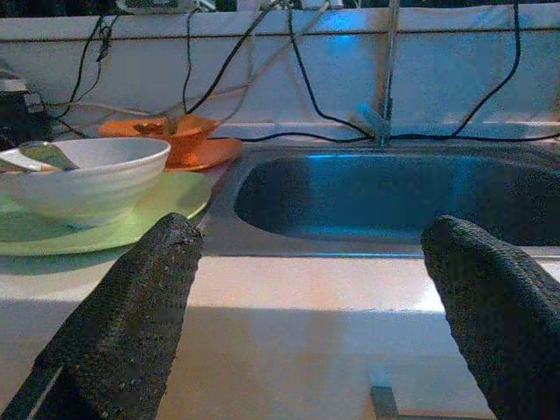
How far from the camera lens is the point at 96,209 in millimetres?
308

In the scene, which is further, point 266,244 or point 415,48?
point 415,48

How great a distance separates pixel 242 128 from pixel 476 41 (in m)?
0.441

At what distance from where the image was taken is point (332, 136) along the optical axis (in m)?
0.687

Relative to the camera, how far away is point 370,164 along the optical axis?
618 millimetres

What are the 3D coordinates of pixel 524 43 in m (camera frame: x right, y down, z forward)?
(0.414, -0.283, 0.605)

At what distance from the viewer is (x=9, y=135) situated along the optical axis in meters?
0.627

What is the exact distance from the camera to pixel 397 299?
23.3cm

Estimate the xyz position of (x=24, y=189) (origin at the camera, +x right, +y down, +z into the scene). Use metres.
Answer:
(-0.197, -0.015, 0.271)

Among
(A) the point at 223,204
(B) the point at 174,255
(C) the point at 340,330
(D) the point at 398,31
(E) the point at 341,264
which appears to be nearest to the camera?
(B) the point at 174,255

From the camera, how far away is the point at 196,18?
24.19 inches

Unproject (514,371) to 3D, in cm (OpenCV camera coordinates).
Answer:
(4.3, 3.0, 6.5)

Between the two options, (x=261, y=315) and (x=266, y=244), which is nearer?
(x=261, y=315)

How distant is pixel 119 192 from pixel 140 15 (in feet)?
1.498

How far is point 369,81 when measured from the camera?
0.641m

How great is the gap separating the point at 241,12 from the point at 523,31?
479 millimetres

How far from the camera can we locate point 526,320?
6.2 cm

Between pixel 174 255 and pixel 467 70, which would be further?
pixel 467 70

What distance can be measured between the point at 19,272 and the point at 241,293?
0.575 feet

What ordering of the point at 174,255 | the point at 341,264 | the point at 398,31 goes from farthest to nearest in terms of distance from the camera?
the point at 398,31, the point at 341,264, the point at 174,255

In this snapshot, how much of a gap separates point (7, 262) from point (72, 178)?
8.6 cm

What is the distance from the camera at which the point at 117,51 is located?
2.145 feet

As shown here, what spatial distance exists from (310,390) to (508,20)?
0.649m
